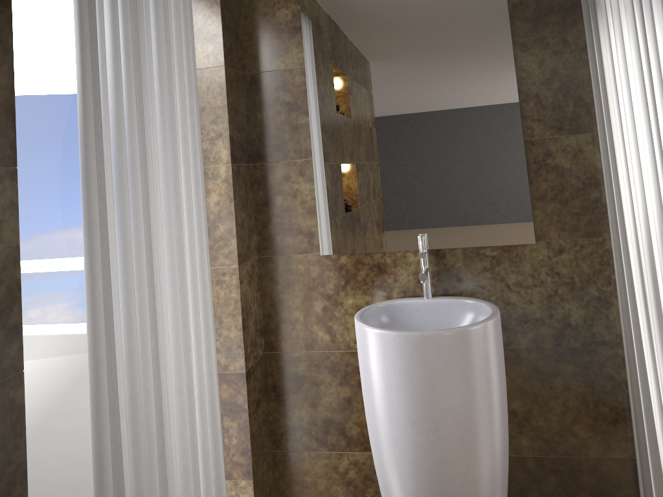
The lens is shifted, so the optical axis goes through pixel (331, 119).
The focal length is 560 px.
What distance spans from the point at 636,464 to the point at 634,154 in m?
0.99

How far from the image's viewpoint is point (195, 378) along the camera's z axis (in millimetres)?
1510

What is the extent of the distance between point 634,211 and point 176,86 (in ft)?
4.99

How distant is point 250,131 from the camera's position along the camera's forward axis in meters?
2.20

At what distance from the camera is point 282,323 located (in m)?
2.11

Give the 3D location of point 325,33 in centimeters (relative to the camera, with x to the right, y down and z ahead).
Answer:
(-2, -33, 215)

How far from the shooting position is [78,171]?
2015 mm

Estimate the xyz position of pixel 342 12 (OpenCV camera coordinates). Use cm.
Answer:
(4, -41, 214)

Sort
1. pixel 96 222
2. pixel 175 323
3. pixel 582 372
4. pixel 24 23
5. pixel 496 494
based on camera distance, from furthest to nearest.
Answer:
pixel 24 23, pixel 582 372, pixel 496 494, pixel 175 323, pixel 96 222

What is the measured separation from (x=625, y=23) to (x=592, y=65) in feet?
0.62

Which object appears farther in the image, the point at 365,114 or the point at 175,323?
the point at 365,114

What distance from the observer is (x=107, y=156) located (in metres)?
1.22

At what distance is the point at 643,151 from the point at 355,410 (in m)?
1.36

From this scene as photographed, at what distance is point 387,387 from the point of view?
5.29 ft

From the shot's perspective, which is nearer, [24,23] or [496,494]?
[496,494]

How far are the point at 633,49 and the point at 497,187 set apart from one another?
65cm

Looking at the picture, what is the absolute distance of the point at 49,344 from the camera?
196 cm

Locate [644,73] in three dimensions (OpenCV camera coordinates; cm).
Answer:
(106, -16, 190)

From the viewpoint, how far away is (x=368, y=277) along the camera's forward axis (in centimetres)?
206

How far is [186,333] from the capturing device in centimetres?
146

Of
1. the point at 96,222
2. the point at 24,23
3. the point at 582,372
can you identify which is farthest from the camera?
the point at 24,23

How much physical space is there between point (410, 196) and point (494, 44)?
2.05 ft

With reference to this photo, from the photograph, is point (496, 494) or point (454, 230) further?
point (454, 230)
